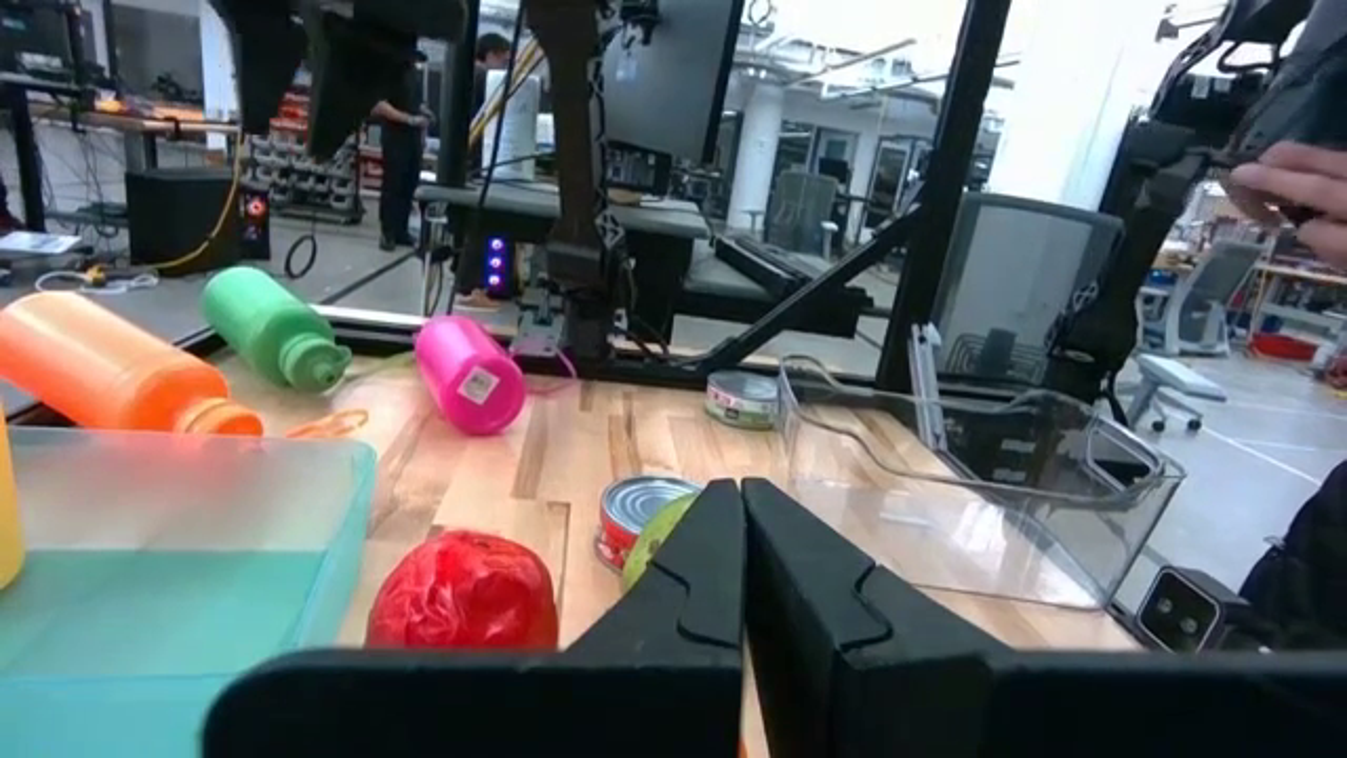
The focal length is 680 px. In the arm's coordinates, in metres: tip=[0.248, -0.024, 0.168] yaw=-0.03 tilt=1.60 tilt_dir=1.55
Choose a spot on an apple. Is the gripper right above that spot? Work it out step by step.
Apple: pixel (468, 596)
Spot straight below the gripper: below the image
Error right in the image ≈ -0.079 m
Error up in the image ≈ 0.137 m
Image right, in the arm's axes = (cos(yaw), sin(yaw)) = (cos(-0.03), sin(-0.03)) = (1.000, -0.030)
Image up, in the arm's axes = (-sin(yaw), cos(yaw)) = (0.030, 1.000)
Move = error right × image right + error up × image up = -0.079 × (1.000, -0.030) + 0.137 × (0.030, 1.000) = (-0.075, 0.139) m
Target = tip + move = (0.248, -0.024) + (-0.075, 0.139) = (0.173, 0.115) m
Distance to move = √((-0.075)² + 0.139²) = 0.158 m
Lined up (within 0.02 m)? 0.158 ≥ 0.02, so no
